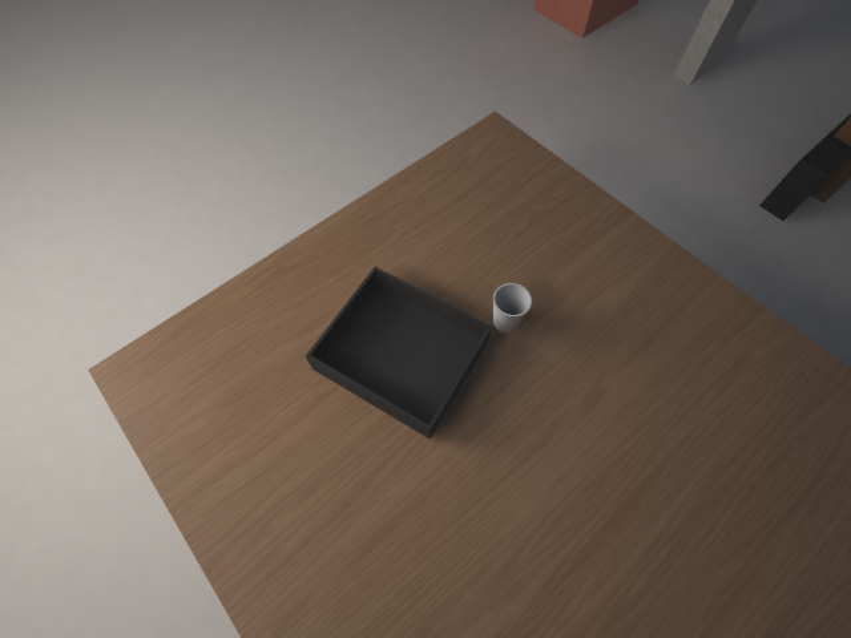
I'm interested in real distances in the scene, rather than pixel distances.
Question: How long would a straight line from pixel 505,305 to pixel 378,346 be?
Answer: approximately 254 mm

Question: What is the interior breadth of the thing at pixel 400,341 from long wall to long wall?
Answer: approximately 204 mm

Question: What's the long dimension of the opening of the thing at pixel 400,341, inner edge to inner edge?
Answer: approximately 239 mm

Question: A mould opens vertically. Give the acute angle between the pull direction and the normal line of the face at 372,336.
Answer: approximately 0°

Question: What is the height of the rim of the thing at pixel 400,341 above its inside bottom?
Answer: approximately 54 mm

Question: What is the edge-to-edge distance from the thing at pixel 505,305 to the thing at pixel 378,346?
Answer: approximately 22 mm

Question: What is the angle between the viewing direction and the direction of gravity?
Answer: approximately 28°

